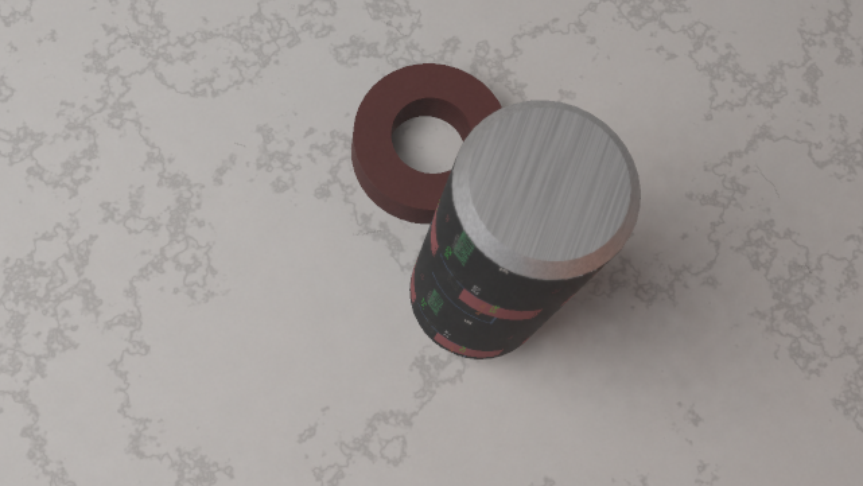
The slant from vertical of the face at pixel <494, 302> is 0 deg.
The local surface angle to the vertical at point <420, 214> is 1 deg.
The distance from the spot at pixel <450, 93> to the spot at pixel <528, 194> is 0.141 m.
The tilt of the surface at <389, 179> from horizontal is 0 deg.
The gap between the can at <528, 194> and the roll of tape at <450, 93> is 0.005 m.
